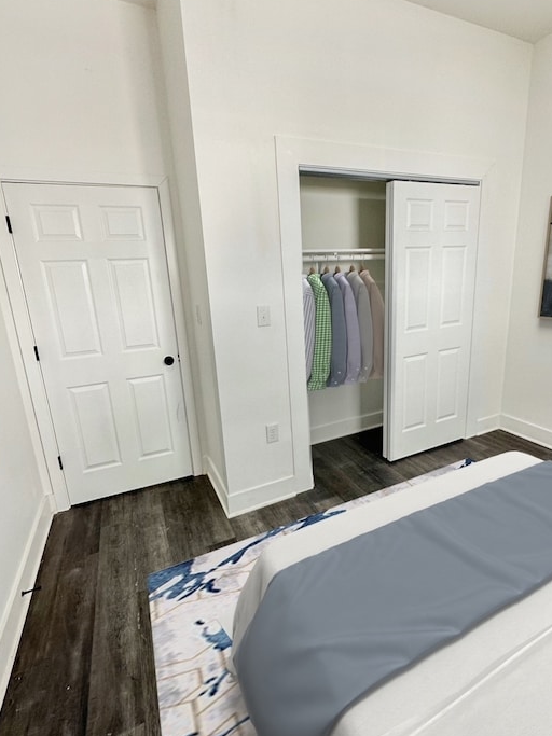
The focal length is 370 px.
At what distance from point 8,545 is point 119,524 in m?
0.60

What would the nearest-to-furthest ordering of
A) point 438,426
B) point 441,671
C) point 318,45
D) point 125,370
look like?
point 441,671 < point 318,45 < point 125,370 < point 438,426

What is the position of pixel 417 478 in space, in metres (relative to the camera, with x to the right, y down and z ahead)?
(0.98, 0.76, 2.49)

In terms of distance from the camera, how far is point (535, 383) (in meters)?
2.77

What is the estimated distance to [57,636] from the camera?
1585 mm

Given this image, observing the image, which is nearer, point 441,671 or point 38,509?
point 441,671

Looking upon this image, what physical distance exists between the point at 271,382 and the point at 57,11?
7.27 feet

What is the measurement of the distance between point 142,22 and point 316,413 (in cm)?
276

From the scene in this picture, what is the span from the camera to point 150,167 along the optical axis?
7.23 feet

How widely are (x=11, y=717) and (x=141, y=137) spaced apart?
264 centimetres

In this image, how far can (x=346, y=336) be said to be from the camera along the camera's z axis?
8.25 feet

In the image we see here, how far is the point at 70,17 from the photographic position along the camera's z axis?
1.92 meters

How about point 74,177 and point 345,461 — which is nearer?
point 74,177

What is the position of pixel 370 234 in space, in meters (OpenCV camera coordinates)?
(0.78, -1.09, 2.90)

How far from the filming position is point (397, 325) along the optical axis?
2.44 meters

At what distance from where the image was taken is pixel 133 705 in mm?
1304

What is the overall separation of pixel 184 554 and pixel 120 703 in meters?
0.68

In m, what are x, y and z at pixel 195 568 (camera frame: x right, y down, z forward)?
(-0.38, 0.98, 1.86)

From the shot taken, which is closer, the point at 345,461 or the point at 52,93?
the point at 52,93

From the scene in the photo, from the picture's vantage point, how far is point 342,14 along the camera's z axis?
1882 millimetres

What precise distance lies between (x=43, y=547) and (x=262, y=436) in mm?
1307

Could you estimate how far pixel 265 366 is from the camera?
2.13 meters

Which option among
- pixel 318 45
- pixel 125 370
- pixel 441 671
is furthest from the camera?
pixel 125 370
